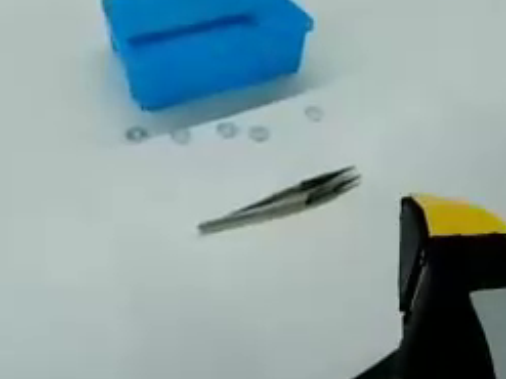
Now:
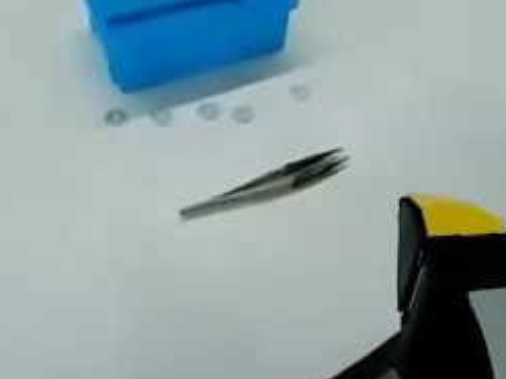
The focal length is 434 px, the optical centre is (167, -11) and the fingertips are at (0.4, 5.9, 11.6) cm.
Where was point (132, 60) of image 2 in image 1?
[152, 79]
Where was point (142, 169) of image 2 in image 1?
[157, 186]
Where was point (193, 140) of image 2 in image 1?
[210, 158]
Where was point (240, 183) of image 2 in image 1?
[256, 200]
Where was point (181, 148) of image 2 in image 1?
[198, 166]
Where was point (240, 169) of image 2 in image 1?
[256, 186]
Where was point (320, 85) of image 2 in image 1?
[333, 105]
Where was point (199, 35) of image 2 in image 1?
[218, 56]
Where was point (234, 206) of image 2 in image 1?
[249, 222]
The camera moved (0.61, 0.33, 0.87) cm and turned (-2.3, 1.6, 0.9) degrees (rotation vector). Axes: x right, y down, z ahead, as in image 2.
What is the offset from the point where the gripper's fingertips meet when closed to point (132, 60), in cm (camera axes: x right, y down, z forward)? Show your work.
Match in image 1: (152, 79)
Lens distortion: small
Without the rotation = (152, 79) rotated by (2.3, -1.6, -0.9) degrees = (141, 61)
Disparity in x = 141 - 132 = 9 px, too small to triangulate
Depth by eye: about 32.2 cm
Right of the camera = (x - centre x) * depth / focal length = (132 - 167) * 32.2 / 434 = -2.6 cm
Down from the camera = (y - centre y) * depth / focal length = (60 - (-11)) * 32.2 / 434 = 5.3 cm
Offset = (right, down, depth) - fingertips = (-2.6, 5.3, 32.2) - (0.4, 5.9, 11.6) = (-3.0, -0.6, 20.6) cm
Between the fingers? no
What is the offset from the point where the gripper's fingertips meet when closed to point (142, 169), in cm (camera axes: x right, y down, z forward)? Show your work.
Match in image 1: (157, 186)
Lens distortion: too large to triangulate
Depth by eye: about 27.2 cm
Right of the camera: about -1.7 cm
Down from the camera: about 11.9 cm
Offset = (right, down, depth) - fingertips = (-1.7, 11.9, 27.2) - (0.4, 5.9, 11.6) = (-2.1, 6.0, 15.6) cm
Between the fingers? no
